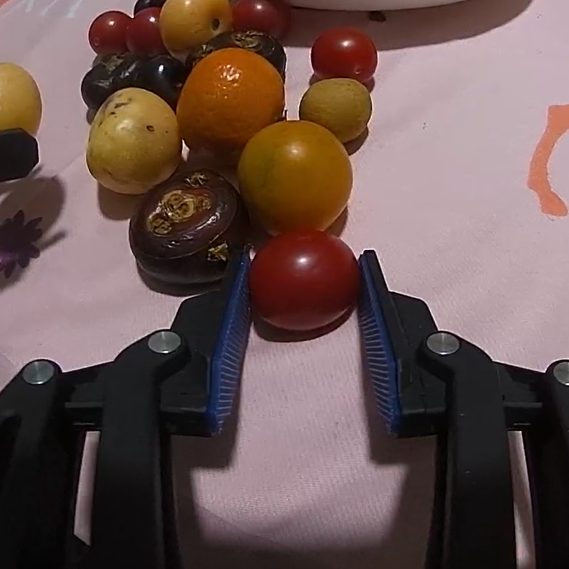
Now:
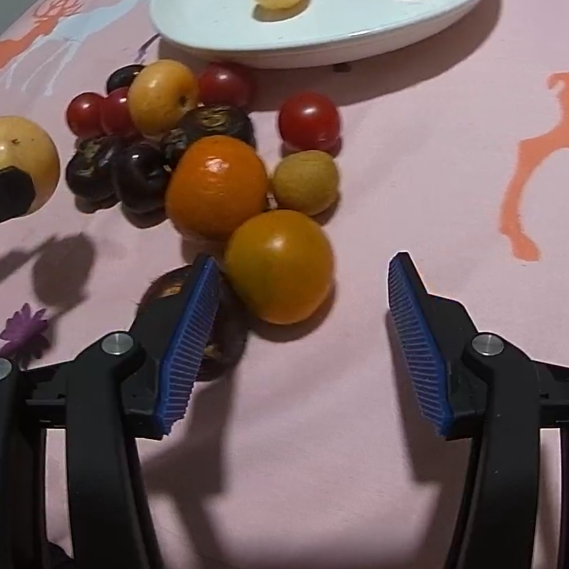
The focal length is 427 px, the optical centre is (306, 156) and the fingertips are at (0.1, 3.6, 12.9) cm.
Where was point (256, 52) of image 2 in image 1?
out of view
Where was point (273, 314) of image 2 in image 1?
[282, 227]
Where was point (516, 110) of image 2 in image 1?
[547, 78]
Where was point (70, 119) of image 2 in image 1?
[92, 35]
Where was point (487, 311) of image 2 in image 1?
[513, 257]
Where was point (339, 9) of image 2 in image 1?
out of view
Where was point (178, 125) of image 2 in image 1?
[207, 43]
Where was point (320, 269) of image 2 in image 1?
[339, 184]
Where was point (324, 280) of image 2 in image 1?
[341, 197]
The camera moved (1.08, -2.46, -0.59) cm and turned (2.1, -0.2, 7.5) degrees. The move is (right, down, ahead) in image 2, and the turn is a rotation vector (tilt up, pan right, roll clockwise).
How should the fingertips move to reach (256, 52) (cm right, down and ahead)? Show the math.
Same point in image 1: out of view, so can't triangulate
Depth by eye ≈ 21.1 cm
Right of the camera ≈ -2.5 cm
Down from the camera ≈ -5.3 cm
Offset = (right, down, depth) − fingertips = (-2.5, -5.3, 21.1) − (0.1, 3.6, 12.9) = (-2.6, -8.9, 8.2) cm
Between the fingers? no
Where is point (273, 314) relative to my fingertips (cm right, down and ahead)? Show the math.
Same point in image 1: (282, 227)
Lens distortion: too large to triangulate
Depth by eye ≈ 13.3 cm
Right of the camera ≈ -1.1 cm
Down from the camera ≈ 5.2 cm
Offset = (right, down, depth) − fingertips = (-1.1, 5.2, 13.3) − (0.1, 3.6, 12.9) = (-1.2, 1.6, 0.4) cm
Between the fingers? maybe
